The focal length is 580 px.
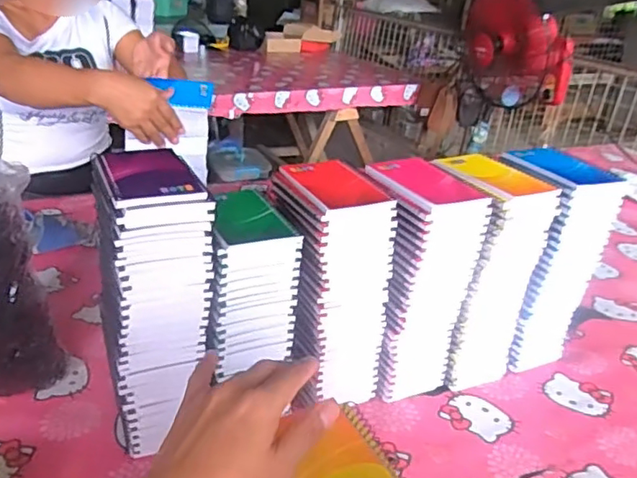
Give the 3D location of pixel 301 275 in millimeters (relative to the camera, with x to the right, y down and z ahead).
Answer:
(-19, 39, 627)

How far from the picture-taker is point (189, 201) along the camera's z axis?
0.52m

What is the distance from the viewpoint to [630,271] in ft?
3.79

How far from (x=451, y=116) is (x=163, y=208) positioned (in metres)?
2.39

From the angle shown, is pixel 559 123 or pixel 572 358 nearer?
pixel 572 358

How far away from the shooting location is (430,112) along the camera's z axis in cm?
274.9

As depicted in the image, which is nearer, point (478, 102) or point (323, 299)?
point (323, 299)

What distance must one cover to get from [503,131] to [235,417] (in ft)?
8.17

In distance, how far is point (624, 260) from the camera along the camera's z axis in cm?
120.0

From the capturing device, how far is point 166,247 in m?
0.53

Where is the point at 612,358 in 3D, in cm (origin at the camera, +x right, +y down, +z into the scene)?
(43.4, 17.7, 88.2)

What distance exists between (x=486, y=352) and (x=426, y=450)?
173 millimetres

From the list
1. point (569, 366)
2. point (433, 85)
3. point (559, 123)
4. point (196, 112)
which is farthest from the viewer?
point (433, 85)

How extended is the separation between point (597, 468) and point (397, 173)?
0.41m

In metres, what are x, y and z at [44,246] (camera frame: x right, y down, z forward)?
(-0.493, 0.014, 1.017)

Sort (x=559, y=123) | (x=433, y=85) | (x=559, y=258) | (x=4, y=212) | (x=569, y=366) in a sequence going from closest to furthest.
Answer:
(x=4, y=212)
(x=559, y=258)
(x=569, y=366)
(x=559, y=123)
(x=433, y=85)

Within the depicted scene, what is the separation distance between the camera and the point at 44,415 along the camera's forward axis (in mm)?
682

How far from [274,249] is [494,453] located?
1.182 feet

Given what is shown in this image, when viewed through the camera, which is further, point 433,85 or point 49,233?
point 433,85

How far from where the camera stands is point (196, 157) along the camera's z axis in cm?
97.4

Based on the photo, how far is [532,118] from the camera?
2.52m

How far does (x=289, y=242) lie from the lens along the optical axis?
59.5 centimetres

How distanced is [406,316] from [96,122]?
90.7cm
